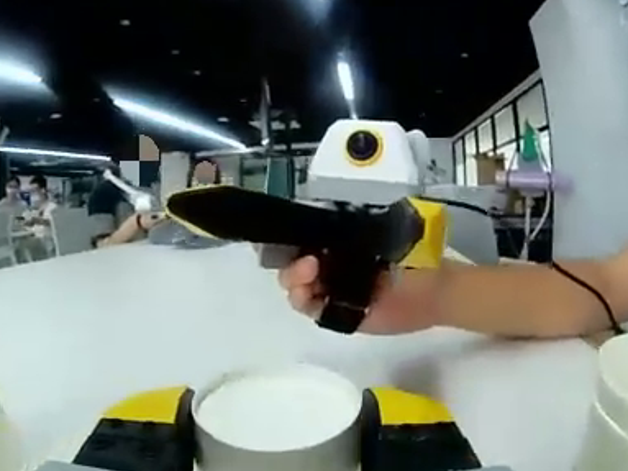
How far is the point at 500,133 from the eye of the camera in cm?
497.6

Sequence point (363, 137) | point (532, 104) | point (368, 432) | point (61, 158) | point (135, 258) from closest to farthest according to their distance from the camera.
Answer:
point (368, 432) → point (363, 137) → point (135, 258) → point (532, 104) → point (61, 158)

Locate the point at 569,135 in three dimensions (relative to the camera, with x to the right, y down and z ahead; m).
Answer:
(2.067, -0.783, 2.136)

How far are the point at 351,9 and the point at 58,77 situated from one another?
3.546 metres

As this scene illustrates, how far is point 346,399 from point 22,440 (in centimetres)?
22.1

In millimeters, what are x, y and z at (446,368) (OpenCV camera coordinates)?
(123, 120, 284)

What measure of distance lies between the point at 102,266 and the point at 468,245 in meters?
1.706

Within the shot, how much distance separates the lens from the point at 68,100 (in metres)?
3.805

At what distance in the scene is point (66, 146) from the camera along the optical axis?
15.044 feet

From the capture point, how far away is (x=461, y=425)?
19.6 cm

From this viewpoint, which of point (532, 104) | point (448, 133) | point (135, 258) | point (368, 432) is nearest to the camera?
point (368, 432)

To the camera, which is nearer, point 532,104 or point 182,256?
point 182,256

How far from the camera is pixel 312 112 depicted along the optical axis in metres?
5.410

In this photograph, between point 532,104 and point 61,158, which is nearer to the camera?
point 532,104

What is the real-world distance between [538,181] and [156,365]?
276.6cm

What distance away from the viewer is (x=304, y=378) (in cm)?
11.1

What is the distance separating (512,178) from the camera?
2359mm

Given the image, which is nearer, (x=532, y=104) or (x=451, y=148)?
(x=532, y=104)

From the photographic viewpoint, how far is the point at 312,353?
33.3 cm

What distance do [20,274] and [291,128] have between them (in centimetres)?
509.9

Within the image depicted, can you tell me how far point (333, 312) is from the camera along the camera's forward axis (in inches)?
9.80

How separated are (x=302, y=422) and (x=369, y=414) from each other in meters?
0.022

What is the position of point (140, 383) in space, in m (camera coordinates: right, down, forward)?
(-0.147, 0.128, 0.252)
